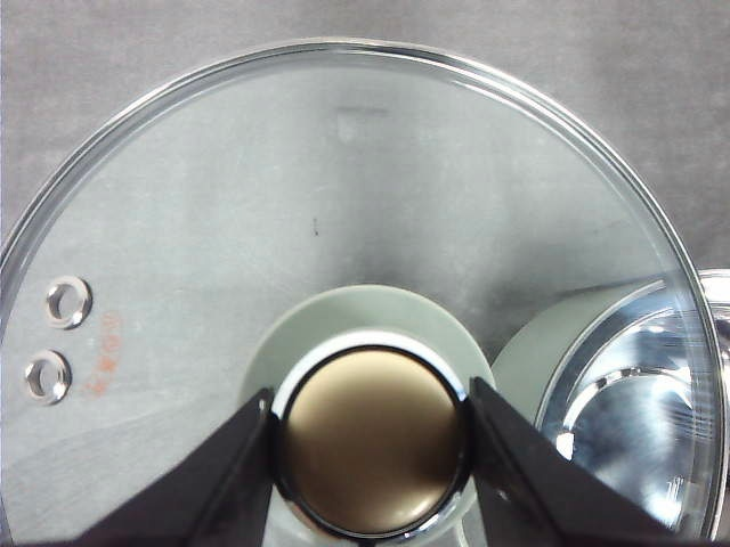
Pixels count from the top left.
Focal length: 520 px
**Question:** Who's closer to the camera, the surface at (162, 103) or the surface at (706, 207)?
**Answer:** surface at (162, 103)

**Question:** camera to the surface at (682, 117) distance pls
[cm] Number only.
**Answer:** 46.1

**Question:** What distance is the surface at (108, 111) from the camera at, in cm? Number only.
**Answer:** 43.4

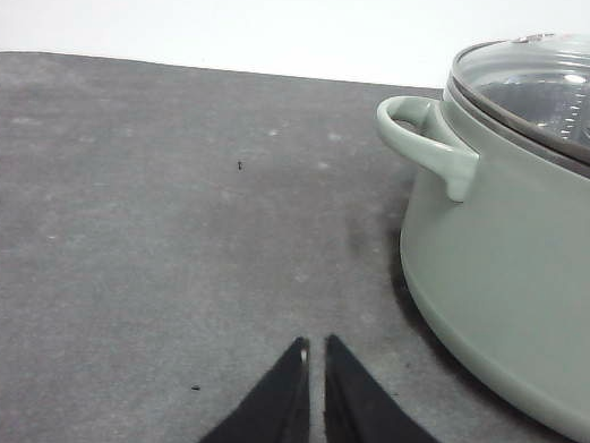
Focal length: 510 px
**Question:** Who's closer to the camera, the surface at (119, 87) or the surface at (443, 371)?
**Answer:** surface at (443, 371)

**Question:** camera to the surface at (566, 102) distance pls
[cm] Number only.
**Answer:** 34.7

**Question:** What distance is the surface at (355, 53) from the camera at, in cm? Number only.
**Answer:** 70.2

